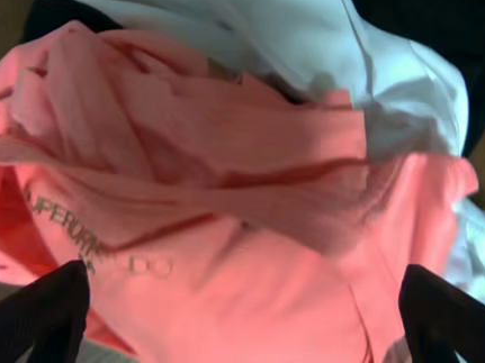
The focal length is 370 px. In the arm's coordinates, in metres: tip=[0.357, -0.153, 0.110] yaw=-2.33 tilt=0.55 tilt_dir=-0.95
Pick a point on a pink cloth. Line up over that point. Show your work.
Pink cloth: pixel (125, 162)
Going straight down, the gripper lands at: (232, 264)
Error right in the picture ≈ -0.041 m
Error up in the picture ≈ 0.039 m
Picture right, in the arm's axes = (cos(yaw), sin(yaw)) = (cos(-2.33), sin(-2.33)) = (-0.688, -0.725)
Picture up, in the arm's axes = (-sin(yaw), cos(yaw)) = (0.725, -0.688)
Move = error right · picture right + error up · picture up = -0.041 · (-0.688, -0.725) + 0.039 · (0.725, -0.688) = (0.056, 0.003) m
Goal = tip + move = (0.357, -0.153) + (0.056, 0.003) = (0.413, -0.150) m
Distance to move = √(0.056² + 0.003²) = 0.056 m
Lined up to begin with (within 0.02 m)? 0.056 ≥ 0.02, so no
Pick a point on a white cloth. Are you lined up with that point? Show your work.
White cloth: pixel (262, 10)
Going straight down, the gripper lands at: (232, 264)
Error right in the picture ≈ 0.013 m
Error up in the picture ≈ 0.105 m
Picture right, in the arm's axes = (cos(yaw), sin(yaw)) = (cos(-2.33), sin(-2.33)) = (-0.688, -0.725)
Picture up, in the arm's axes = (-sin(yaw), cos(yaw)) = (0.725, -0.688)
Move = error right · picture right + error up · picture up = 0.013 · (-0.688, -0.725) + 0.105 · (0.725, -0.688) = (0.067, -0.082) m
Goal = tip + move = (0.357, -0.153) + (0.067, -0.082) = (0.424, -0.235) m
Distance to move = √(0.067² + (-0.082)²) = 0.106 m
Lined up (within 0.02 m)? 0.106 ≥ 0.02, so no
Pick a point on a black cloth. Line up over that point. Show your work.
Black cloth: pixel (467, 5)
Going straight down, the gripper lands at: (232, 264)
Error right in the picture ≈ 0.111 m
Error up in the picture ≈ 0.115 m
Picture right, in the arm's axes = (cos(yaw), sin(yaw)) = (cos(-2.33), sin(-2.33)) = (-0.688, -0.725)
Picture up, in the arm's axes = (-sin(yaw), cos(yaw)) = (0.725, -0.688)
Move = error right · picture right + error up · picture up = 0.111 · (-0.688, -0.725) + 0.115 · (0.725, -0.688) = (0.007, -0.160) m
Goal = tip + move = (0.357, -0.153) + (0.007, -0.160) = (0.364, -0.313) m
Distance to move = √(0.007² + (-0.160)²) = 0.160 m
Lined up to begin with (within 0.02 m)? 0.160 ≥ 0.02, so no
